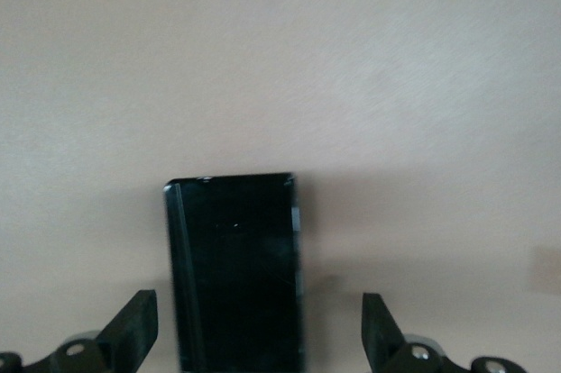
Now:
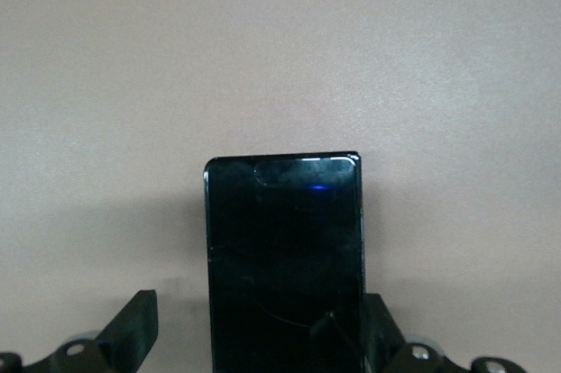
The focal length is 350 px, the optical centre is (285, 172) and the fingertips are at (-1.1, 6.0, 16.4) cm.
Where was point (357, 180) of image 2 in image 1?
[291, 197]
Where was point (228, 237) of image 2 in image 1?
[186, 246]
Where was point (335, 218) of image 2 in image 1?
[273, 230]
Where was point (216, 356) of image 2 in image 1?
[180, 344]
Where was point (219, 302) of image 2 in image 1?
[181, 300]
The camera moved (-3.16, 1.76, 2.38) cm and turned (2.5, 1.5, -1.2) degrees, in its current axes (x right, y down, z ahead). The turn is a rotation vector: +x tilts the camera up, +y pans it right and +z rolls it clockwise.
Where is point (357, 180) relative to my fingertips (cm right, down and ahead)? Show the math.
Same point in image 1: (291, 197)
Lens distortion: small
With the camera's turn undone = (291, 197) rotated by (-2.5, -1.5, 1.2) degrees = (281, 212)
Disparity in x = 281 - 357 = -76 px
Pixels from centre = 281 - 285 = -4 px
Depth = (focal length × move right - pixels from centre × move ahead) / disparity = (350 × (-3.16) - (-4) × 2.38) / (-76) = (-1106 - (-9.52)) / (-76) = -1096.48 / (-76) = 14.4 cm
Right of the camera = (x - centre x) × depth / focal length = (357 - 285) × 14.4 / 350 = 3.0 cm
Down from the camera = (y - centre y) × depth / focal length = (180 - 172) × 14.4 / 350 = 0.3 cm
Offset = (right, down, depth) - fingertips = (3.0, 0.3, 14.4) - (-1.1, 6.0, 16.4) = (4.1, -5.7, -2.0) cm
If I closed now, would that point be between the fingertips? no
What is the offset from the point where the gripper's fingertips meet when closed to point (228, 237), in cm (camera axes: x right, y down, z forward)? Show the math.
Same point in image 1: (186, 246)
Lens distortion: small
With the camera's turn undone = (186, 246) rotated by (-2.5, -1.5, 1.2) degrees = (173, 261)
Disparity in x = 173 - 228 = -55 px
Pixels from centre = 173 - 285 = -112 px
Depth = (focal length × move right - pixels from centre × move ahead) / disparity = (350 × (-3.16) - (-112) × 2.38) / (-55) = (-1106 - (-266.56)) / (-55) = -839.44 / (-55) = 15.3 cm
Right of the camera = (x - centre x) × depth / focal length = (228 - 285) × 15.3 / 350 = -2.5 cm
Down from the camera = (y - centre y) × depth / focal length = (237 - 172) × 15.3 / 350 = 2.8 cm
Offset = (right, down, depth) - fingertips = (-2.5, 2.8, 15.3) - (-1.1, 6.0, 16.4) = (-1.4, -3.2, -1.1) cm
If I closed now, would that point be between the fingertips? no
